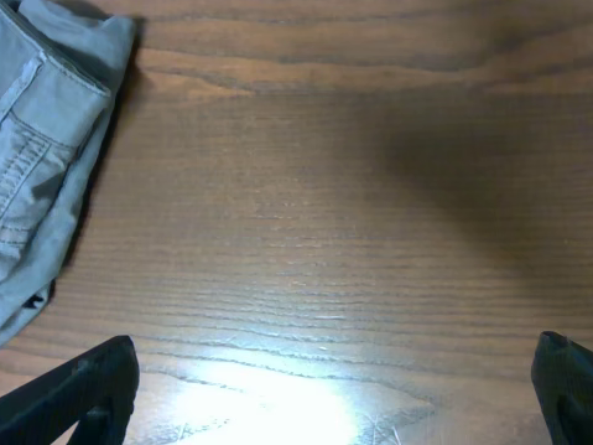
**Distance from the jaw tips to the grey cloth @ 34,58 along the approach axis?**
Roughly 16.7cm.

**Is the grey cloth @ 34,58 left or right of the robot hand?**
Left.

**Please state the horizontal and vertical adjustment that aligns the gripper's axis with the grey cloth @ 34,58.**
16.8cm to the left and 6.1cm up.

